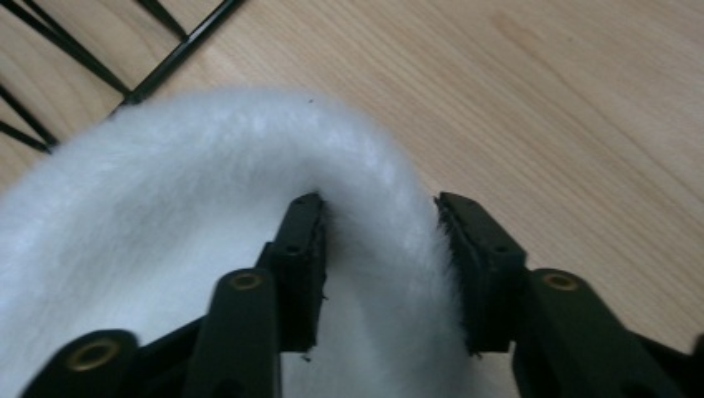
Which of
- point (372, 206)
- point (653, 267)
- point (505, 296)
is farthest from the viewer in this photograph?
point (653, 267)

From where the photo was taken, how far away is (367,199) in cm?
9.7

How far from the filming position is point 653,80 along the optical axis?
13.1 cm

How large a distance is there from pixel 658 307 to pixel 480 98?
93 mm

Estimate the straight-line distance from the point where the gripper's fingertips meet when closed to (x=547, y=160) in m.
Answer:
0.067

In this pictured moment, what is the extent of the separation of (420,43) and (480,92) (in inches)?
1.16

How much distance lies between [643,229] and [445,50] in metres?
0.094

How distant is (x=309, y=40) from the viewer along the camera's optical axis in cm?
14.0

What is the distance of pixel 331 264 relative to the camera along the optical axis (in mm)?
106

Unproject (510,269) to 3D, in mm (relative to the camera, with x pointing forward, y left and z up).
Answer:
(71, -31, -14)

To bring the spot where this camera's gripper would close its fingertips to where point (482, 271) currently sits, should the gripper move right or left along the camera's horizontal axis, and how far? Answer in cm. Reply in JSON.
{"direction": "right", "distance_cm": 1.8}

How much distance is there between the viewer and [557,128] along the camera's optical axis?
130 mm

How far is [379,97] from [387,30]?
0.028 meters

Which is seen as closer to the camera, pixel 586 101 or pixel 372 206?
pixel 372 206

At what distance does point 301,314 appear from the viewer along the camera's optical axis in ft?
0.245

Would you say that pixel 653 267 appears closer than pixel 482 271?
No

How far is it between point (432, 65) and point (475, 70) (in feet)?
0.053

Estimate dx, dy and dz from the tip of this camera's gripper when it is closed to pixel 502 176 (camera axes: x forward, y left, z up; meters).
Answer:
(0.016, -0.045, 0.014)

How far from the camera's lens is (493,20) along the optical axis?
13.8 cm

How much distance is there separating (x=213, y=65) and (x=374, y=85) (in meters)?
0.063

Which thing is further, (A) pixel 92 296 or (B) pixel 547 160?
(B) pixel 547 160

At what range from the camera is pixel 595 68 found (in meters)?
0.133

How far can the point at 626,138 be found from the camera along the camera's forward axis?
0.422 ft

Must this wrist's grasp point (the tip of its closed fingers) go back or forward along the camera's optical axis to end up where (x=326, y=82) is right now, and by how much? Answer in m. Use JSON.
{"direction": "forward", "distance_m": 0.025}

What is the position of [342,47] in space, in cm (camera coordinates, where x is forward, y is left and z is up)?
(13.9, 0.3, 5.9)

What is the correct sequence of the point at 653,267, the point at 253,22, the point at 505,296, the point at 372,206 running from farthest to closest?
the point at 253,22 → the point at 653,267 → the point at 372,206 → the point at 505,296

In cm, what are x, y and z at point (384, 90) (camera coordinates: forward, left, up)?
(13.6, -1.2, 4.1)
